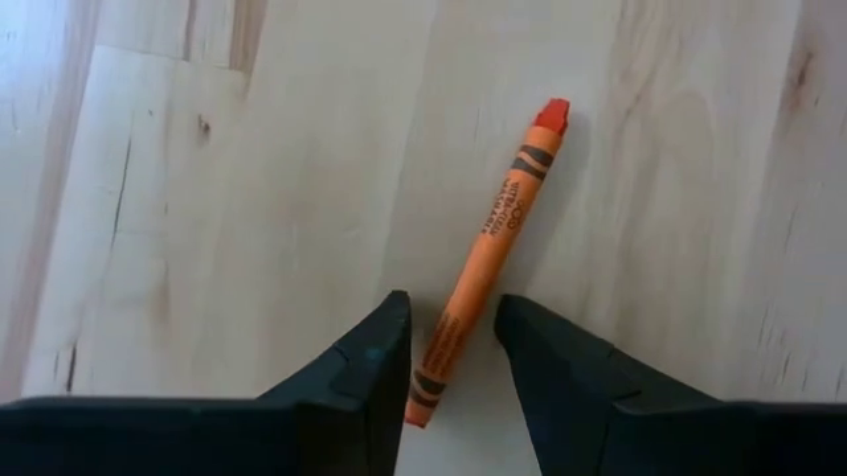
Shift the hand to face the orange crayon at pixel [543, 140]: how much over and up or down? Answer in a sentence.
14 millimetres right and 45 millimetres up should do it.
